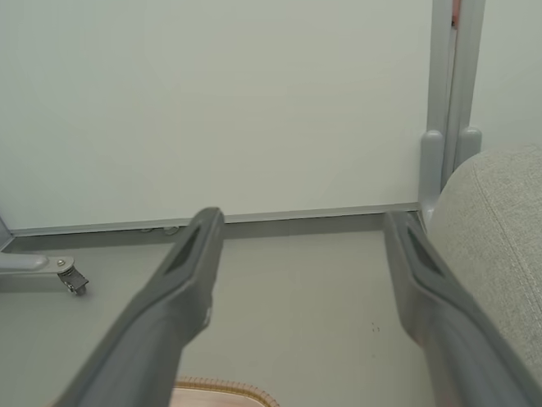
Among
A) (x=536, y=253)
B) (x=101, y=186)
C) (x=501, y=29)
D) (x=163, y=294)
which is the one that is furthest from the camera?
(x=101, y=186)

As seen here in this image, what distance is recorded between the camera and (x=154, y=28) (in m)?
0.67

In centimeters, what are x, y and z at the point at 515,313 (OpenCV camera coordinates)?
(18.0, 8.1, 28.8)

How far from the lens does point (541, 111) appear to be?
675 mm

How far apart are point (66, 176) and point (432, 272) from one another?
90.0 cm

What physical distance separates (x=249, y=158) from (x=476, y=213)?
1.587 ft

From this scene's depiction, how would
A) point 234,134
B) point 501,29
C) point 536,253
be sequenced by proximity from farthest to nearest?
point 234,134
point 501,29
point 536,253

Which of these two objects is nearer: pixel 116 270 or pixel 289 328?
pixel 289 328

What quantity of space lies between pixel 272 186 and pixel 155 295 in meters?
0.74

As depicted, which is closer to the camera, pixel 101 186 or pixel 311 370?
pixel 311 370

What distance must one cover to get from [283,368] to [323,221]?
0.38m

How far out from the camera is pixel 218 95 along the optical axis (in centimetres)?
72.7

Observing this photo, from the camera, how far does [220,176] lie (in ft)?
2.69

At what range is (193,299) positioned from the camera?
0.09m

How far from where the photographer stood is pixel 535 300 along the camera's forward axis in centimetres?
28.0

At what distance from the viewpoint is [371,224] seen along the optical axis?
0.89 meters

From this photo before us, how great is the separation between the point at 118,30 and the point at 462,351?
0.75 meters

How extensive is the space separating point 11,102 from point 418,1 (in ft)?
2.49

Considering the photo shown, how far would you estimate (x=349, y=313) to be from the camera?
0.70 metres

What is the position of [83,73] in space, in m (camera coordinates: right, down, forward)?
(-0.339, -0.235, 0.727)

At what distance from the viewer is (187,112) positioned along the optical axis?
751 mm

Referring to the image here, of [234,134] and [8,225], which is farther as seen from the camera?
[8,225]

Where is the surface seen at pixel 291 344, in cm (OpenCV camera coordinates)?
(3.5, 23.2, 67.1)
